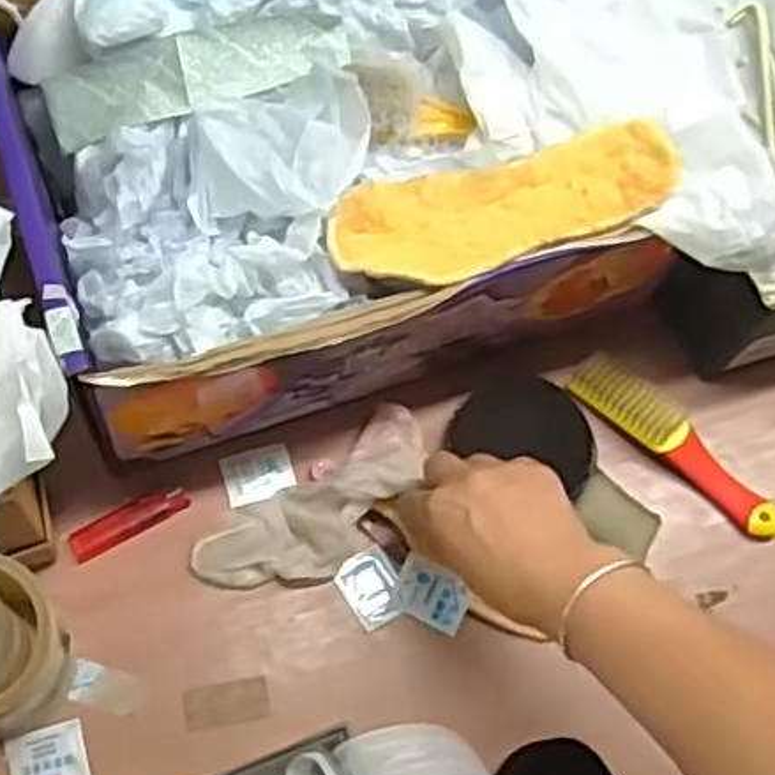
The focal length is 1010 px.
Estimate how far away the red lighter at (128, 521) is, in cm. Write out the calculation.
Opposite edges: (70, 552), (185, 491)
Actual size ≈ 8.3 cm
Size in pixels = √((185 − 70)² + (552 − 491)²) = 130 px
Depth = focal length × actual size / size in pixels = 1010 × 8.3 / 130 = 64.5 cm
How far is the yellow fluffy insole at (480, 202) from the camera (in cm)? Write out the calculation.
Opposite edges: (328, 252), (680, 167)
Actual size ≈ 20.6 cm
Size in pixels = √((680 − 328)² + (252 − 167)²) = 362 px
Depth = focal length × actual size / size in pixels = 1010 × 20.6 / 362 = 57.5 cm
